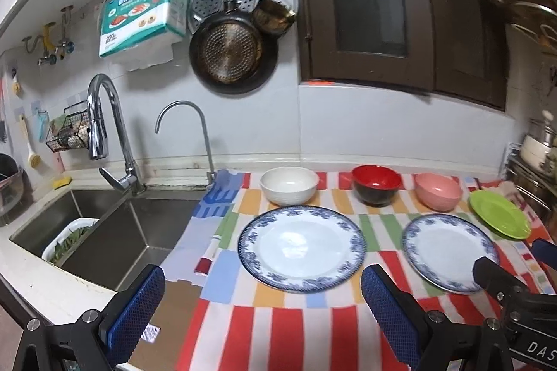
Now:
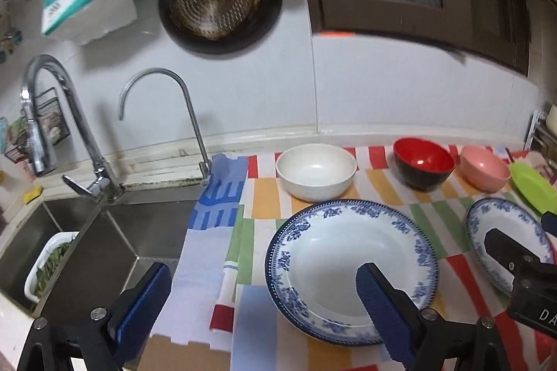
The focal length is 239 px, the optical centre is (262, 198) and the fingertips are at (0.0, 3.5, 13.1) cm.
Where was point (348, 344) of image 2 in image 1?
[283, 289]
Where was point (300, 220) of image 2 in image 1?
[269, 215]
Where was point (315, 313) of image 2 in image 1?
[264, 268]
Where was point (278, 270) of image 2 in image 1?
[246, 242]
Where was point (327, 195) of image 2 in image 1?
[294, 201]
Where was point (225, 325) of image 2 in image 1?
[204, 270]
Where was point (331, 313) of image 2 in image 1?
[276, 269]
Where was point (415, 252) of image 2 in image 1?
[349, 242]
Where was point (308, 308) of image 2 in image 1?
[260, 264]
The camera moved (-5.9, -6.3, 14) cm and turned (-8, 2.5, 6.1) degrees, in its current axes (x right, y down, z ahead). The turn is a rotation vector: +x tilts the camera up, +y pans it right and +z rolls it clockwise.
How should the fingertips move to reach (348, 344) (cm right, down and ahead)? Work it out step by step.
In image 1: (283, 289)
Lens distortion: too large to triangulate
Estimated depth: about 18.7 cm
Right of the camera: about 8.2 cm
Down from the camera: about 14.0 cm
From the fingertips = (right, down, depth) - fingertips = (8.2, 14.0, 18.7) - (0.0, 3.5, 13.1) = (8.2, 10.5, 5.6) cm
Is that point where the fingertips would close? no
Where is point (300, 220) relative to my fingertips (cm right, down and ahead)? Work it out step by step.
In image 1: (269, 215)
Lens distortion: small
With the camera's turn undone = (269, 215) rotated by (8, -2.5, -6.1) degrees = (259, 181)
Shift in x = 259 - 300 = -41 px
Pixels from centre = 259 - 262 = -3 px
Depth = (focal length * move right - pixels from centre * move ahead) / shift = (239 * (-5.9) - (-3) * 14) / (-41) = (-1410.1 - (-42)) / (-41) = -1368.1 / (-41) = 33.4 cm
Right of the camera = (x - centre x) * depth / focal length = (300 - 262) * 33.4 / 239 = 5.3 cm
Down from the camera = (y - centre y) * depth / focal length = (220 - 198) * 33.4 / 239 = 3.1 cm
From the fingertips = (right, down, depth) - fingertips = (5.3, 3.1, 33.4) - (0.0, 3.5, 13.1) = (5.3, -0.4, 20.3) cm
Is that point where the fingertips would close? no
